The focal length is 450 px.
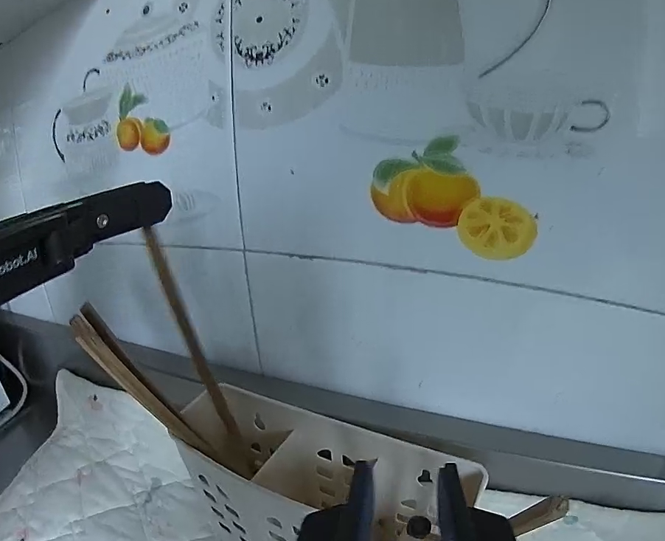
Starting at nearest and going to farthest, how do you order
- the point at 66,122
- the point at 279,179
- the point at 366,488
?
the point at 366,488 → the point at 279,179 → the point at 66,122

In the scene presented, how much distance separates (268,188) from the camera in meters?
0.302

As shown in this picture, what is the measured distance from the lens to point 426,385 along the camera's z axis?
30.5 cm

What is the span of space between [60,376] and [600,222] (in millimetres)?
561

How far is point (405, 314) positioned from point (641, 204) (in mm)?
163

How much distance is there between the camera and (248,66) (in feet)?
0.905

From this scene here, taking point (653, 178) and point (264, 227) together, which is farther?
point (264, 227)

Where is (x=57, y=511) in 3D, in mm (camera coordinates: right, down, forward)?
(-294, 221, 354)

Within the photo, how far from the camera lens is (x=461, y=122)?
235 mm

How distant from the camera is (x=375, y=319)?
0.996ft

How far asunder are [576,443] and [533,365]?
71 millimetres

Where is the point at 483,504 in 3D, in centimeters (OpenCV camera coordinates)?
(10.4, 16.2, 27.5)

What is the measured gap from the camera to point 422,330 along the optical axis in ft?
0.957

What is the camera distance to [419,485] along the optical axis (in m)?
0.247

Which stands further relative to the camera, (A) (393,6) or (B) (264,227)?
(B) (264,227)

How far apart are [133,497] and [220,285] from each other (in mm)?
231

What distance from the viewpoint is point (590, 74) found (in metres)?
0.195

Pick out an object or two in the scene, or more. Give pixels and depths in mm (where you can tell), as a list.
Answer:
- white quilted cloth [93, 496]: 375 mm
- long brown wooden chopstick [191, 338]
- cream slotted plastic utensil holder [253, 510]: 240 mm
